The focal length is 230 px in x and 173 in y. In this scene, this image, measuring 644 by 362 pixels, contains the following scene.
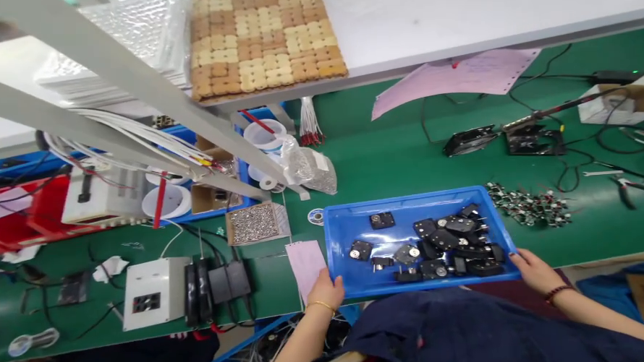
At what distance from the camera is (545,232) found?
0.514 metres

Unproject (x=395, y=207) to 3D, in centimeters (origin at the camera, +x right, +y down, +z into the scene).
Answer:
(20.7, 9.9, 62.6)

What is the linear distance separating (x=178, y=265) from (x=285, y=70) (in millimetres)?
732

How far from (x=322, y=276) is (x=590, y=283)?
1446 millimetres

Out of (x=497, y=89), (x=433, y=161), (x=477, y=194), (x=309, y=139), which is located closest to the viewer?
(x=497, y=89)

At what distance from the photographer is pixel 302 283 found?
2.082 ft

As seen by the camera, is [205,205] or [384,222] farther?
[205,205]

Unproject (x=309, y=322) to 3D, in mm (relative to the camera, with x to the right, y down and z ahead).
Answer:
(-19, 335, 412)

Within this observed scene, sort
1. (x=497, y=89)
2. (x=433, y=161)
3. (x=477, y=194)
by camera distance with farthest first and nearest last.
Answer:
(x=433, y=161)
(x=477, y=194)
(x=497, y=89)

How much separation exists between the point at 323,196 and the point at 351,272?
306 mm

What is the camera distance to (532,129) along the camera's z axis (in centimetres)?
58.1

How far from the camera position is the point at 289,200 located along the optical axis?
754 mm

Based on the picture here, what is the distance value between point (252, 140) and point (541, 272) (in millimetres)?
869

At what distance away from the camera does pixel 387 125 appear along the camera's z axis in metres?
0.797

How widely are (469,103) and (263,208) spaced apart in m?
0.781

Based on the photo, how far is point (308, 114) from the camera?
83.4 cm

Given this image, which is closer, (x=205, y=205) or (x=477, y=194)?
(x=477, y=194)

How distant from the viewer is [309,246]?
0.673 meters

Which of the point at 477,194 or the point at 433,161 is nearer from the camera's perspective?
the point at 477,194

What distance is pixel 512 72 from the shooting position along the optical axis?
302 mm

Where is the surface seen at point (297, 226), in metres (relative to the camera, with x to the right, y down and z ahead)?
(-0.069, 0.182, 0.713)

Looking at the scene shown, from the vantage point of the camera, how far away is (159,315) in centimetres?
63.8

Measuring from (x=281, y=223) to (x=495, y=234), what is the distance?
55.6 centimetres
